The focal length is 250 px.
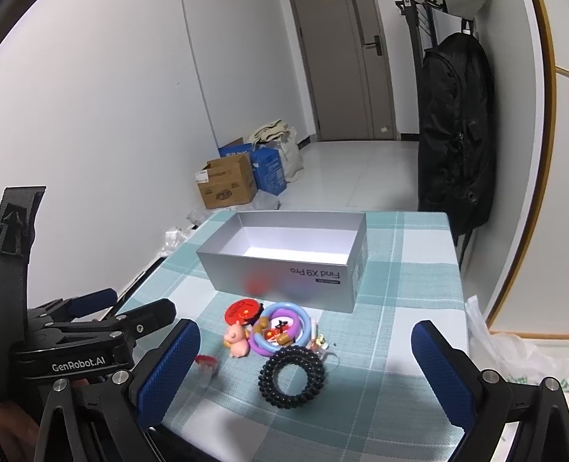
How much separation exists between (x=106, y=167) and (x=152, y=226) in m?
0.371

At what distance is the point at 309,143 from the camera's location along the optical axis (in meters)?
2.635

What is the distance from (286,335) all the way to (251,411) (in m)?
0.075

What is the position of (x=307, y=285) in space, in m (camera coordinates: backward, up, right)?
(-0.240, -0.052, 0.022)

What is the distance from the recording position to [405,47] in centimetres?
167.0

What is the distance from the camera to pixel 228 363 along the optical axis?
0.715 ft

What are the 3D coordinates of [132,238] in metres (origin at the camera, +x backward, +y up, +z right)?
(-1.021, -0.021, -0.705)

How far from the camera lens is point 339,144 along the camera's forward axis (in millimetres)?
2417

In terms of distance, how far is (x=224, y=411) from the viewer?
173 mm

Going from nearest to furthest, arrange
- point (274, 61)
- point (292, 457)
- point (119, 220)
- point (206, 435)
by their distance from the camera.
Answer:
point (292, 457) → point (206, 435) → point (119, 220) → point (274, 61)

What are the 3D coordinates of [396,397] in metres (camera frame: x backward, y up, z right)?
(-0.151, -0.128, 0.084)

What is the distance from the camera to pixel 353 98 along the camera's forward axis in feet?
7.285

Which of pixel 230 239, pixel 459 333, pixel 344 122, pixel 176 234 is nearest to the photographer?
pixel 459 333

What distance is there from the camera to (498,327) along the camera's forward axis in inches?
15.11

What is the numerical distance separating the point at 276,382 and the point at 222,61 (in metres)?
1.764

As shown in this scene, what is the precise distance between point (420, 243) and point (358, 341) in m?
0.169

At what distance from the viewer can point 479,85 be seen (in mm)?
300

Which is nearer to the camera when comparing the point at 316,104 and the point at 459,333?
the point at 459,333

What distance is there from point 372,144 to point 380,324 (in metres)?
2.355

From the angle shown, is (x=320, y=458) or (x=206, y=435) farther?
(x=206, y=435)

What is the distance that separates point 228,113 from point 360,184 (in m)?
0.968

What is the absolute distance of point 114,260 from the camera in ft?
3.097

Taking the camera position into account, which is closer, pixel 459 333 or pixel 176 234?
pixel 459 333
